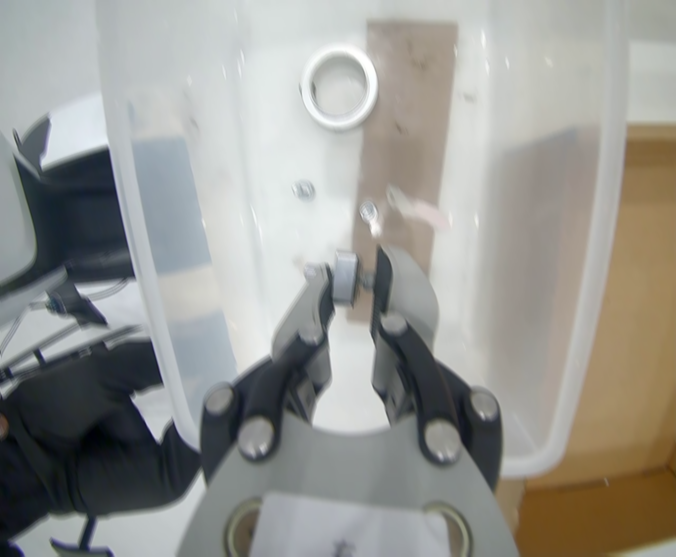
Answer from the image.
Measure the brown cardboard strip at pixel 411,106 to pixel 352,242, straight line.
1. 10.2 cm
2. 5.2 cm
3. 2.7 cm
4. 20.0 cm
1
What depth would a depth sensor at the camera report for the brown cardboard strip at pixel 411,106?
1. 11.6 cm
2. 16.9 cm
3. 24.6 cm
2
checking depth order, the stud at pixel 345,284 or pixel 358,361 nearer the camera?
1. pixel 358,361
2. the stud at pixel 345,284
2
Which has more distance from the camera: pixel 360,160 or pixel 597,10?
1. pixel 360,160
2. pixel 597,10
1
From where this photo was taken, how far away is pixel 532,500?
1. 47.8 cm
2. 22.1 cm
2
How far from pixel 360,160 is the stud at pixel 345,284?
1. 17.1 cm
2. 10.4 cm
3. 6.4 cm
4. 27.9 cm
2
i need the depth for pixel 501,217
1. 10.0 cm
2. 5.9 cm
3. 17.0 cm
3
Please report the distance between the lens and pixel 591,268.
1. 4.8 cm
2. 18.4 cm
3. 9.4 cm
3
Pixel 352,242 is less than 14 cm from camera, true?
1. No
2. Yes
1
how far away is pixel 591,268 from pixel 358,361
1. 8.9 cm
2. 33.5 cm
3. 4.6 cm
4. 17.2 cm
4
